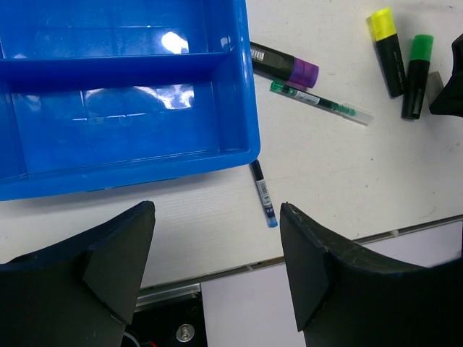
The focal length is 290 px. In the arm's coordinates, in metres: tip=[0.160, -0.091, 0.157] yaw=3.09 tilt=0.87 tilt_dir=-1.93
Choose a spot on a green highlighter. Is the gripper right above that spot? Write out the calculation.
Green highlighter: pixel (417, 76)
Going straight down, the gripper lands at: (173, 183)
Error right in the picture: about 0.306 m
Error up in the picture: about 0.130 m
Picture right, in the arm's axes = (cos(yaw), sin(yaw)) = (cos(3.09), sin(3.09)) = (-0.999, 0.052)
Picture up, in the arm's axes = (-sin(yaw), cos(yaw)) = (-0.052, -0.999)
Move = error right * picture right + error up * picture up = 0.306 * (-0.999, 0.052) + 0.130 * (-0.052, -0.999) = (-0.312, -0.114) m
New position = tip + move = (0.160, -0.091) + (-0.312, -0.114) = (-0.152, -0.205) m
Distance to move = sqrt((-0.312)^2 + (-0.114)^2) = 0.332 m
Lined up (within 0.02 m)? 0.332 >= 0.02, so no
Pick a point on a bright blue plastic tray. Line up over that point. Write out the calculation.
Bright blue plastic tray: pixel (123, 130)
Going straight down, the gripper lands at: (173, 183)
Error right in the picture: about -0.047 m
Error up in the picture: about 0.053 m
Picture right, in the arm's axes = (cos(yaw), sin(yaw)) = (cos(3.09), sin(3.09)) = (-0.999, 0.052)
Picture up, in the arm's axes = (-sin(yaw), cos(yaw)) = (-0.052, -0.999)
Move = error right * picture right + error up * picture up = -0.047 * (-0.999, 0.052) + 0.053 * (-0.052, -0.999) = (0.044, -0.055) m
New position = tip + move = (0.160, -0.091) + (0.044, -0.055) = (0.204, -0.146) m
Distance to move = sqrt(0.044^2 + (-0.055)^2) = 0.070 m
Lined up already (within 0.02 m)? 0.070 >= 0.02, so no
